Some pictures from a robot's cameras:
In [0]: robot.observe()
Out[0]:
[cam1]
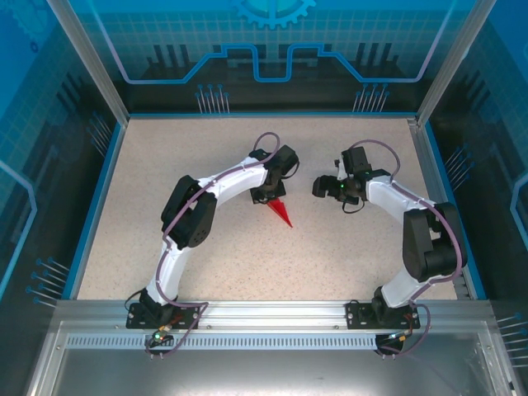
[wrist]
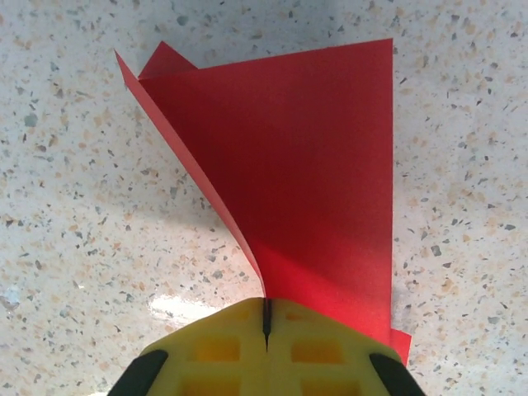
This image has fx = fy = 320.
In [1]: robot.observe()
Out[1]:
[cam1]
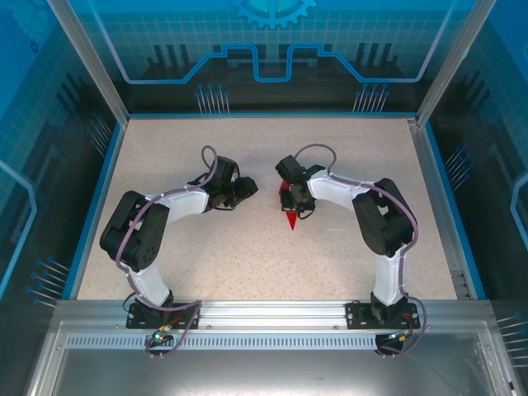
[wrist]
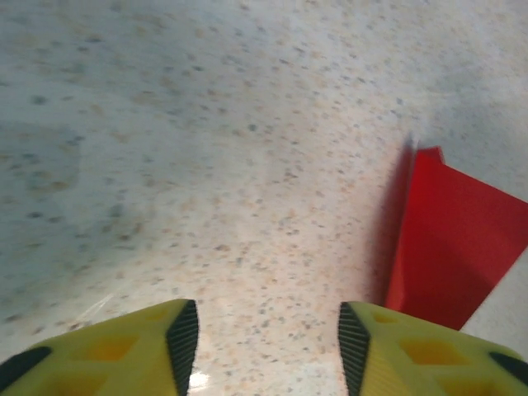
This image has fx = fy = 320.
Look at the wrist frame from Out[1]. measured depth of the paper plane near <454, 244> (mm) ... 185
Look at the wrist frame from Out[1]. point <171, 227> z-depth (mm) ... 119
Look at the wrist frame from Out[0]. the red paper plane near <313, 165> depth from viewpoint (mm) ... 112
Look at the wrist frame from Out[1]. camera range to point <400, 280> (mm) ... 193
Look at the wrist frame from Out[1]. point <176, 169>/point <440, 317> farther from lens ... point <440, 317>
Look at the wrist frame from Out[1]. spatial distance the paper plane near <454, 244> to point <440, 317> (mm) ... 43
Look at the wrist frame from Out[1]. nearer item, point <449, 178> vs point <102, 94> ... point <102, 94>
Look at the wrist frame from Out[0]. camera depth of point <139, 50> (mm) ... 105
